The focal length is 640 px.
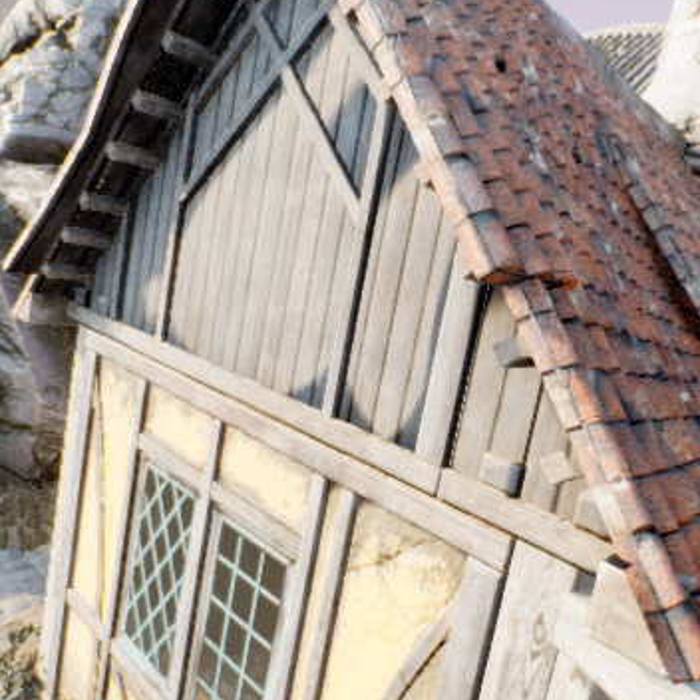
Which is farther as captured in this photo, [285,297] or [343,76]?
[285,297]

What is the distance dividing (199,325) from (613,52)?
33.7ft

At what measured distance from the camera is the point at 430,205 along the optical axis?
260 cm

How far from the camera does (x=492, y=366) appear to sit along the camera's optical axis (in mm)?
2355

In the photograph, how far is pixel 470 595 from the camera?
7.57ft

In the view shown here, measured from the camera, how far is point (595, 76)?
4.62 metres

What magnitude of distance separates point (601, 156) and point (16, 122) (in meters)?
8.08

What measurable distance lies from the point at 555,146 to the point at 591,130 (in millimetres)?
1011

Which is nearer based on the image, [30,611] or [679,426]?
[679,426]

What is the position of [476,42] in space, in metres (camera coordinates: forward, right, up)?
(3.05, 0.62, 1.47)

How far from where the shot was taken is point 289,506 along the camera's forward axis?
314cm

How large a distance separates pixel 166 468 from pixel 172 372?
603mm

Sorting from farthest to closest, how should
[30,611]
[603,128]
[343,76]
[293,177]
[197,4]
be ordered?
[30,611] > [603,128] > [197,4] > [293,177] > [343,76]

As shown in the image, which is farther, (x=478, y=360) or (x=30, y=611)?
(x=30, y=611)

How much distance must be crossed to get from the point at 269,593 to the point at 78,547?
89.5 inches

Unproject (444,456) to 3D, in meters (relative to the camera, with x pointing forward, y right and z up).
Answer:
(2.45, 0.38, -0.42)

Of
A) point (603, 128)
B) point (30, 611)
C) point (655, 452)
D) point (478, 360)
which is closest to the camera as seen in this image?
point (655, 452)

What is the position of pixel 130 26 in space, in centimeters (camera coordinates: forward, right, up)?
(352, -112, 168)

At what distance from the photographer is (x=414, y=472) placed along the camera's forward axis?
254cm

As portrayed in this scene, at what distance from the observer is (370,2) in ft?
7.51

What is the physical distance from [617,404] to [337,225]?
1557 mm

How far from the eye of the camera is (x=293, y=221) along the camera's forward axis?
10.6ft

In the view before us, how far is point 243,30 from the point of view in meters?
3.54
